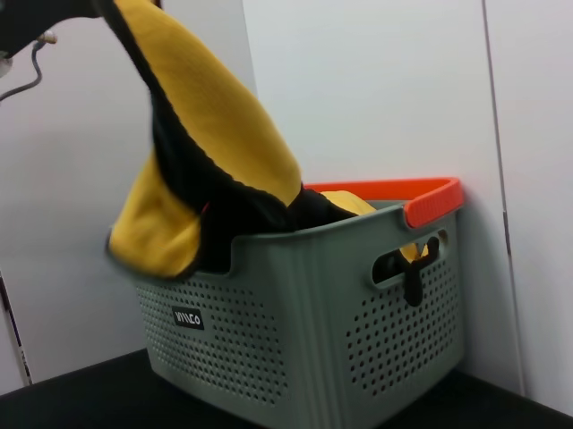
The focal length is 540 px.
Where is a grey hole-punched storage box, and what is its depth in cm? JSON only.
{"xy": [305, 346], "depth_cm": 43.9}
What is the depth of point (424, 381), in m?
0.512
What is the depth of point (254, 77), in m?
0.826
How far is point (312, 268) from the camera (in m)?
0.420
